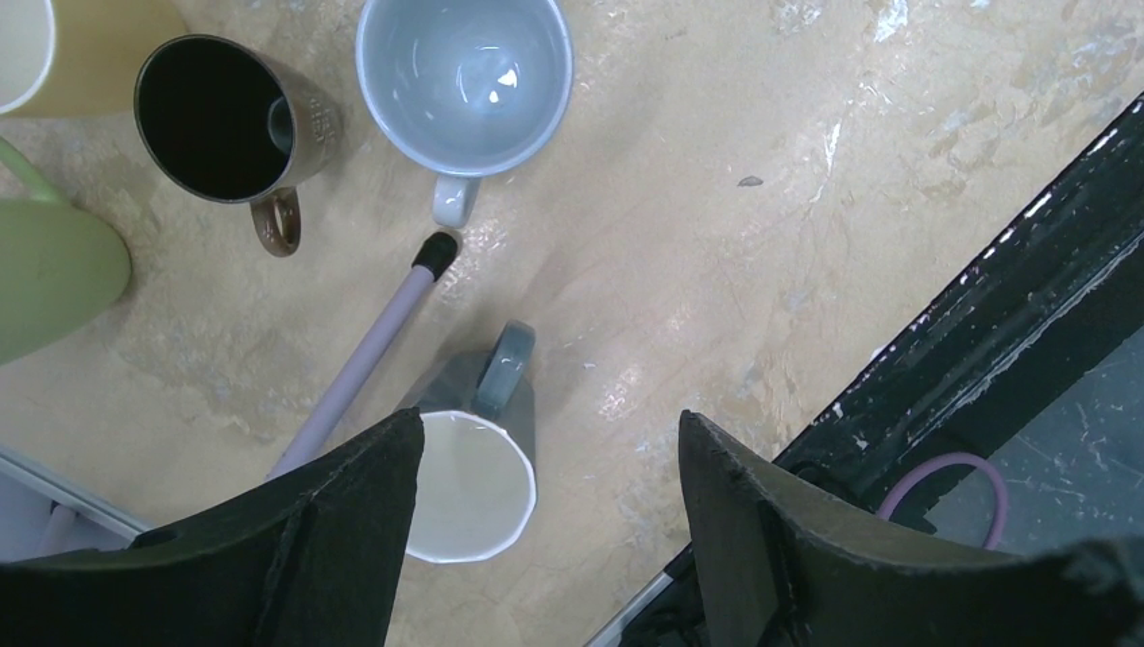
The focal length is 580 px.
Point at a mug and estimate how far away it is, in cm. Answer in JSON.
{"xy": [240, 124], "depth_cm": 29.4}
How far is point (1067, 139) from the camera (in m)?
0.332
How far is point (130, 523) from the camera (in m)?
0.407
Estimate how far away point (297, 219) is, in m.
0.290
